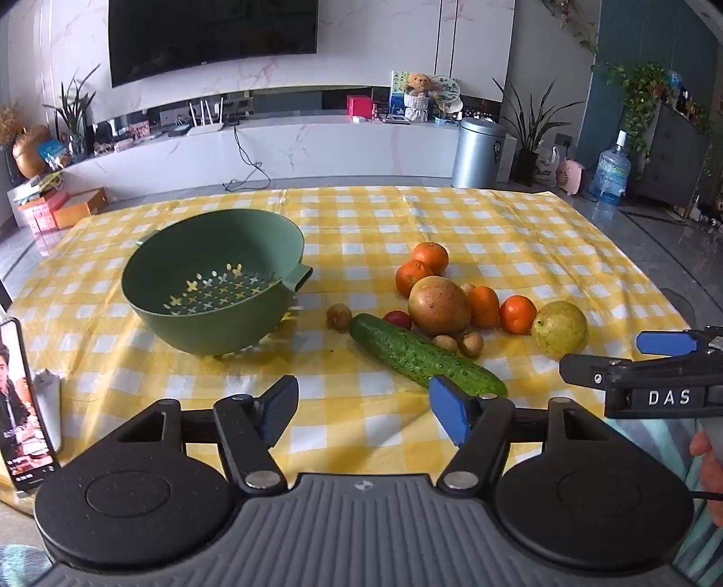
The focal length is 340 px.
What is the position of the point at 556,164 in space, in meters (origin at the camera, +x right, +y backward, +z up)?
(1.291, -1.856, 0.919)

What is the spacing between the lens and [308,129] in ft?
5.107

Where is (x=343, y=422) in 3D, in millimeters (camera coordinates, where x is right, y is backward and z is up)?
(-16, -269, -101)

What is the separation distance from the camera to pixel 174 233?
0.356 m

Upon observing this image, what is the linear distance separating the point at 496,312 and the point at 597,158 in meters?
2.720

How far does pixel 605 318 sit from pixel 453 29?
1.946 meters

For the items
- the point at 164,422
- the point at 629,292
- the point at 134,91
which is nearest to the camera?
the point at 164,422

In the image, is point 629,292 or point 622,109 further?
point 622,109

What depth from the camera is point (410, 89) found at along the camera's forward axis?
1.631 m

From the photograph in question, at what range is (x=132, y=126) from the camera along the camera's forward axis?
59.21 inches

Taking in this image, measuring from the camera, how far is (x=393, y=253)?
465 millimetres

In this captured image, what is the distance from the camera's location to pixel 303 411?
276 millimetres

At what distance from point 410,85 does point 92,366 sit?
1.950m

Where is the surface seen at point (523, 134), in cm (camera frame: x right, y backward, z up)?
(102.2, -179.7, 107.1)

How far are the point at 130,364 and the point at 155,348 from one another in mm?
34

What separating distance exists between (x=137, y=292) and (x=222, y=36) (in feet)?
5.701

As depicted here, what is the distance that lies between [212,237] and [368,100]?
1.635 m

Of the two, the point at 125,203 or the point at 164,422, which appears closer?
the point at 164,422

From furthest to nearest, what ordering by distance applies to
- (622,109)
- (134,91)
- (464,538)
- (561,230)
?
(622,109) → (134,91) → (561,230) → (464,538)

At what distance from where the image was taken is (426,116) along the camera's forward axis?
1.730 metres

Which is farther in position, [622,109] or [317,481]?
[622,109]

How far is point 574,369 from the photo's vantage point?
174 millimetres

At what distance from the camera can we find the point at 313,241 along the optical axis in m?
0.478
